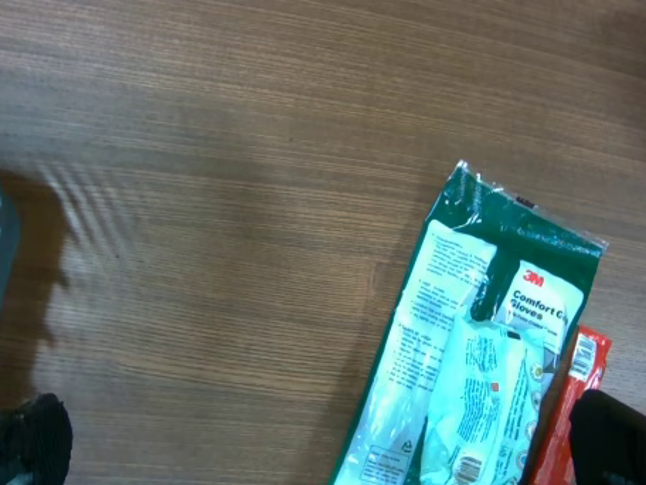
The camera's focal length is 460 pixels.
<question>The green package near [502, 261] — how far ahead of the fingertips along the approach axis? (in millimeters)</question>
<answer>220 millimeters</answer>
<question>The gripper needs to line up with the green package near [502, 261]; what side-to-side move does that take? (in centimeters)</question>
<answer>12.1 centimeters right</answer>
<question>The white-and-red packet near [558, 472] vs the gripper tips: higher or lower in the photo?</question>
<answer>lower</answer>
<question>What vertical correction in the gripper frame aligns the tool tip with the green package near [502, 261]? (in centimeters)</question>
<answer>7.4 centimeters down</answer>
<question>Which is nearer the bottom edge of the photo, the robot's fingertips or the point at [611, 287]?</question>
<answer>the robot's fingertips</answer>
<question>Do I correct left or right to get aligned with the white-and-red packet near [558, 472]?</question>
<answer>right</answer>
